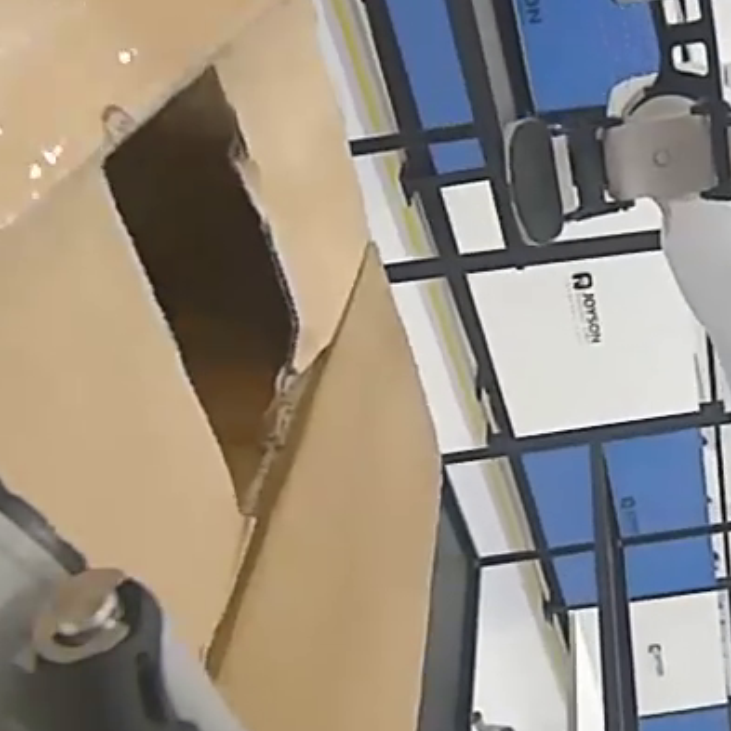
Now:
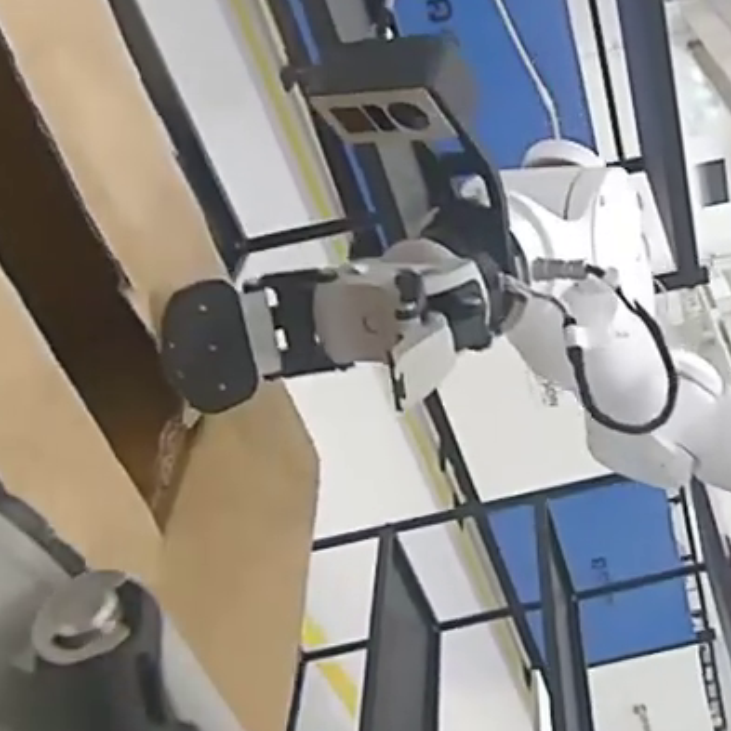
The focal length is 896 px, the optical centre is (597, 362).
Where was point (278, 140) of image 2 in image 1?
[338, 46]
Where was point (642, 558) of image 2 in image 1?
[668, 507]
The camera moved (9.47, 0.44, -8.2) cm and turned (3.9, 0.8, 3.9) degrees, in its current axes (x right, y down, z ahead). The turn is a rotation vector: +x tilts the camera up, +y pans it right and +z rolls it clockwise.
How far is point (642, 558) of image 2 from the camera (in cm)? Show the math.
Match in image 1: (668, 507)
Lens distortion: small
Without the rotation = (668, 507) rotated by (-3.9, -0.8, -3.9) degrees = (668, 565)
Disparity in x = 668 − 642 = 26 px
Pixels from centre = 668 − 597 = 71 px
Depth = (focal length × move right − pixels from centre × move ahead) ÷ disparity = (896 × 9.47 − 71 × (-8.2)) ÷ 26 = (8485.12 − (-582.2)) ÷ 26 = 9067.32 ÷ 26 = 348.7 cm
